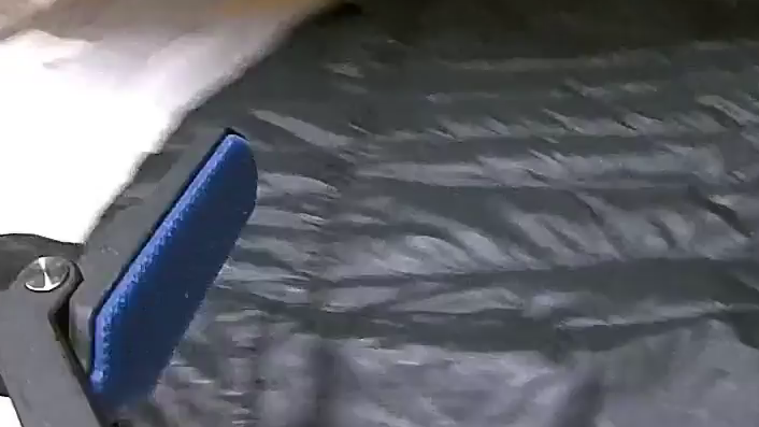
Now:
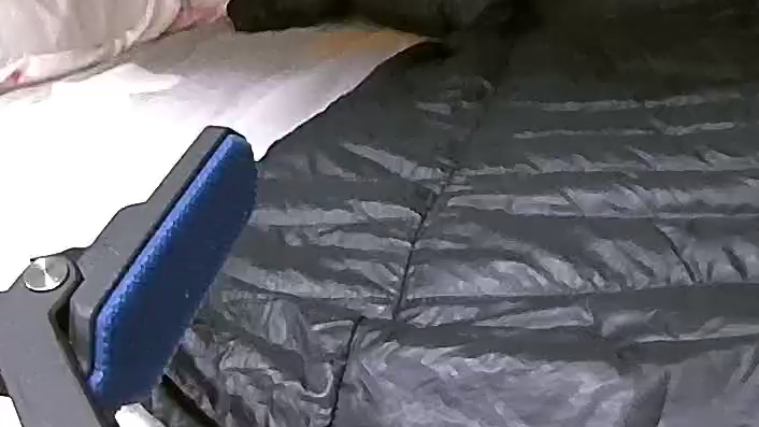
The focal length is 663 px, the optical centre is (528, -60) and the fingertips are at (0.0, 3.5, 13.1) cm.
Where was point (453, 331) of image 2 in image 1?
[372, 318]
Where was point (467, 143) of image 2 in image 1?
[378, 108]
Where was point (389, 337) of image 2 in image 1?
[305, 327]
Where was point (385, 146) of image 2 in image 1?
[294, 113]
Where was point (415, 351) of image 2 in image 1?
[333, 342]
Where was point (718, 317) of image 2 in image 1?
[651, 297]
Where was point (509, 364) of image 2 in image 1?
[432, 355]
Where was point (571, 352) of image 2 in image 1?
[499, 340]
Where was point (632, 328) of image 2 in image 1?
[560, 311]
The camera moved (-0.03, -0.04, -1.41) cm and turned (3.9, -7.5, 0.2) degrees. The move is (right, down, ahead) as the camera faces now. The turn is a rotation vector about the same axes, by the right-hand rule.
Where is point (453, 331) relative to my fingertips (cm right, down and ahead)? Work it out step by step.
Match in image 1: (372, 318)
Lens distortion: large, but it mostly cancels out here
Without the rotation = (372, 318) rotated by (-3.9, 7.5, -0.2) degrees = (458, 371)
Parallax in y = 371 - 331 = 40 px
Pixels from centre = 371 - (-60) = 431 px
Depth = (focal length * move down - pixels from centre * move ahead) / parallax = (663 * (-0.04) - 431 * (-1.41)) / 40 = (-26.52 - (-607.71)) / 40 = 581.19 / 40 = 14.5 cm
Right of the camera ≈ -1.9 cm
Down from the camera ≈ 9.8 cm
Offset = (right, down, depth) - fingertips = (-1.9, 9.8, 14.5) - (0.0, 3.5, 13.1) = (-1.9, 6.3, 1.4) cm
Would closing now pinch that exact spot? no
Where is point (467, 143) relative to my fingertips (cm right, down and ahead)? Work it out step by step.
Match in image 1: (378, 108)
Lens distortion: too large to triangulate
Estimated depth ≈ 31.2 cm
Right of the camera ≈ -3.0 cm
Down from the camera ≈ 9.9 cm
Offset = (right, down, depth) - fingertips = (-3.0, 9.9, 31.2) - (0.0, 3.5, 13.1) = (-3.0, 6.4, 18.1) cm
Would closing now pinch that exact spot? no
